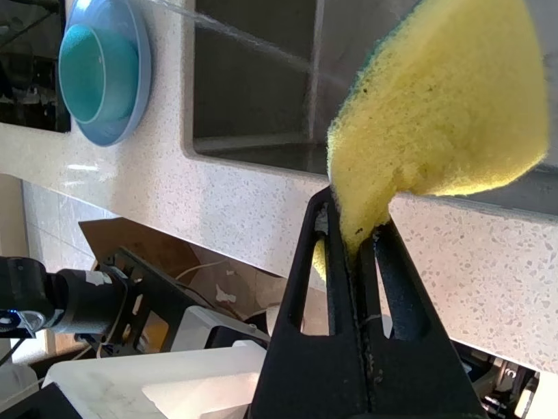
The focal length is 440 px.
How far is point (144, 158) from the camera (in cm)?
55.0
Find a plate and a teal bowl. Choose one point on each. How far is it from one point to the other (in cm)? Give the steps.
Plate: at (102, 7), depth ≈ 51.7 cm
Teal bowl: at (97, 54), depth ≈ 51.8 cm
Difference in the image plane ≈ 5.5 cm
Depth difference = 51.8 - 51.7 = 0.1 cm
Total distance = √(difference in the image plane² + depth difference²) = √(5.5² + 0.1²) = 5.5 cm
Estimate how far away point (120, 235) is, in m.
1.681
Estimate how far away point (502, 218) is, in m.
0.290
